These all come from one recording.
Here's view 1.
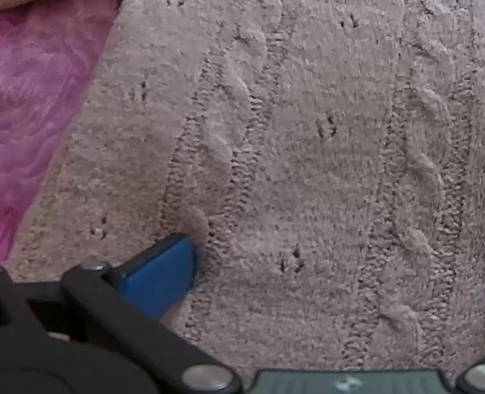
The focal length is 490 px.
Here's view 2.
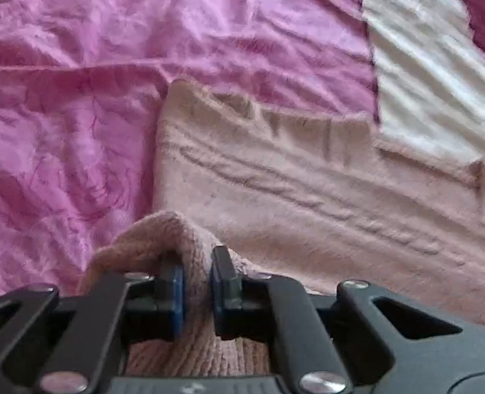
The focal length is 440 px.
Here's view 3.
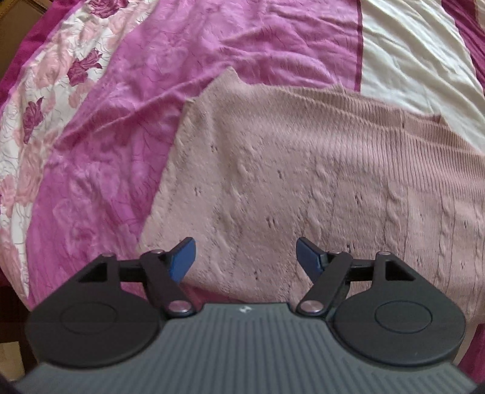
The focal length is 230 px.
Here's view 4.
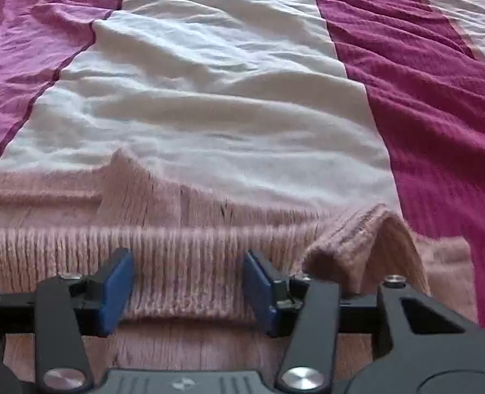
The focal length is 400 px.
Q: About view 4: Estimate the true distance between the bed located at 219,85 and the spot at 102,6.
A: 35.0 cm
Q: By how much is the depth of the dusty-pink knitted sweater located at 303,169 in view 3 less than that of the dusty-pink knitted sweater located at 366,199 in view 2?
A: 10.9 cm
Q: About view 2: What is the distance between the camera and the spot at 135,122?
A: 30.5 cm
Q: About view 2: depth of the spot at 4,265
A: 19.7 cm
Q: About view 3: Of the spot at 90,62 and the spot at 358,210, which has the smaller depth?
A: the spot at 358,210
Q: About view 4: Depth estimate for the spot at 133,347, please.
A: 14.3 cm
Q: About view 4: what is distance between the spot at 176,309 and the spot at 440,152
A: 20.9 cm
